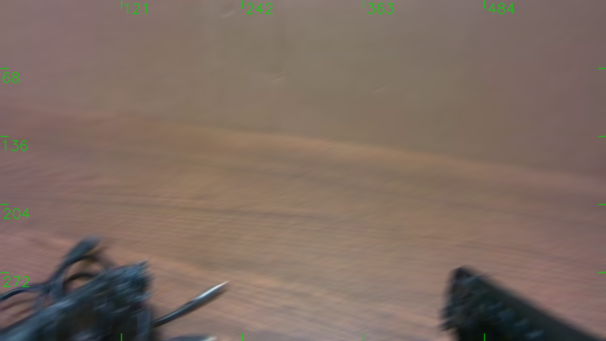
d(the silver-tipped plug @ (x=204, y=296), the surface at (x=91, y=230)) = 17.8 cm
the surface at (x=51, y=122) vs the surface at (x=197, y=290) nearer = the surface at (x=197, y=290)
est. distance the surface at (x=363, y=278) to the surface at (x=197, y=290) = 16.7 cm
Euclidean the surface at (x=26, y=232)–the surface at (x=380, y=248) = 40.9 cm
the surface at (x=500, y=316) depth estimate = 7.2 cm
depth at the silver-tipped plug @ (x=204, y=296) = 28.8 cm
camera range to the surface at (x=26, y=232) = 35.1 cm
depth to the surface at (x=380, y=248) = 35.9 cm
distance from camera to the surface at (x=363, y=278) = 32.0 cm
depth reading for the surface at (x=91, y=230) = 36.0 cm
